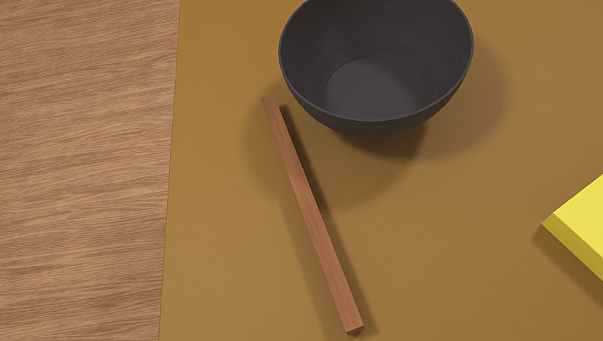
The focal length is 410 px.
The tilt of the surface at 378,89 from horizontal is 0 deg.
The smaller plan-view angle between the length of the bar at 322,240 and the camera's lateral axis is 71 deg.
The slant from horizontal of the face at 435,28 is 69 deg.
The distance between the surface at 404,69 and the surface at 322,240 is 209 millimetres.
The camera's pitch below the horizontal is 62 deg.
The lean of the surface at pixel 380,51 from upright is 41 deg.
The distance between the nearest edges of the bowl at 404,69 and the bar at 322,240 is 26 millimetres.
